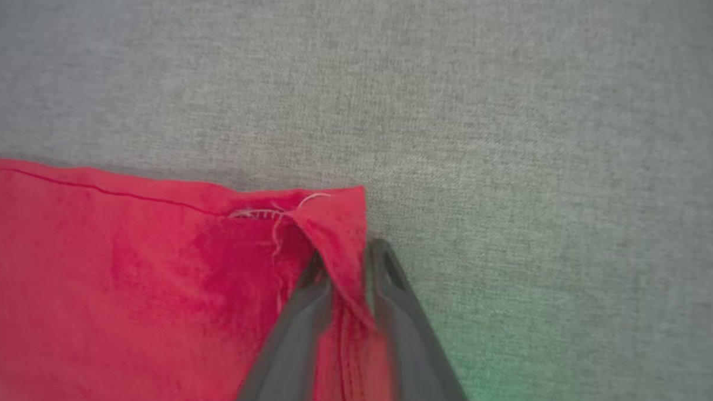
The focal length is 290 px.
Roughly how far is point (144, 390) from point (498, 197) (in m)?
0.133

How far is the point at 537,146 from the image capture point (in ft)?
0.329

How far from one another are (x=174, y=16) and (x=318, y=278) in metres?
0.125

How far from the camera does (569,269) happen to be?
9.6 centimetres

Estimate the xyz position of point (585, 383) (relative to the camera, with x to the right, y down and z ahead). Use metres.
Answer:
(0.073, 0.059, 0.093)

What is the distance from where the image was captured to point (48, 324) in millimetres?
95

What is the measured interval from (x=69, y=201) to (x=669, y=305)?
0.687ft

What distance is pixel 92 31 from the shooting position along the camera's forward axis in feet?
0.391

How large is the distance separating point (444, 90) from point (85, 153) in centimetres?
14.2

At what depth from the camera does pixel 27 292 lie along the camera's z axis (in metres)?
0.097

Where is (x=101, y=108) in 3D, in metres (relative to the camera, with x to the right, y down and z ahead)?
(-0.104, -0.037, 0.113)

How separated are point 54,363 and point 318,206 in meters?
0.108

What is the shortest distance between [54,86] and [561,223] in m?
0.208

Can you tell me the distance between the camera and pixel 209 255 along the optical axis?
0.095 meters

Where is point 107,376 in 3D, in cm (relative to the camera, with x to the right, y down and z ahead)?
(-8.3, 5.9, 9.2)

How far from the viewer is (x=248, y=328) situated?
0.302 feet

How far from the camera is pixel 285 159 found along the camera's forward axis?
0.343ft

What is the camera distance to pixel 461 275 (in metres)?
0.097
